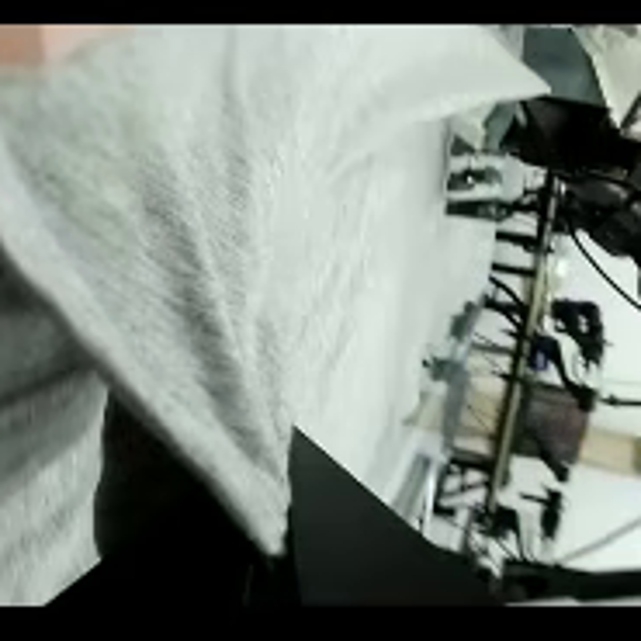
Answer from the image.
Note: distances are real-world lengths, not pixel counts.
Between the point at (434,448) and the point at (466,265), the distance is 0.231m.
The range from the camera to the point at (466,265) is 0.915m.
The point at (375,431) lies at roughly 0.628m from the camera.
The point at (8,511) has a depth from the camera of 0.193m.
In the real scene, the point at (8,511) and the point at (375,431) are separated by 0.451m, point to point.
